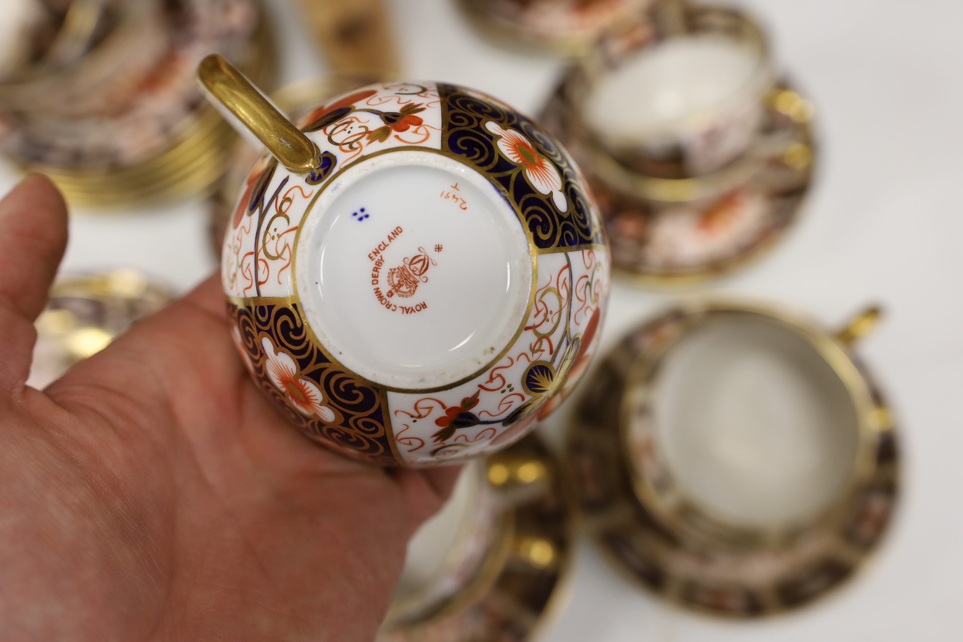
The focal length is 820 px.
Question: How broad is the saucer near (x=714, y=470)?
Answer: 12 centimetres or so.

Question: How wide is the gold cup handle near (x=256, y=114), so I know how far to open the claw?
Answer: It's about 1 centimetre across.

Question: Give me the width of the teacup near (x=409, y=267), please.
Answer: About 9 centimetres across.

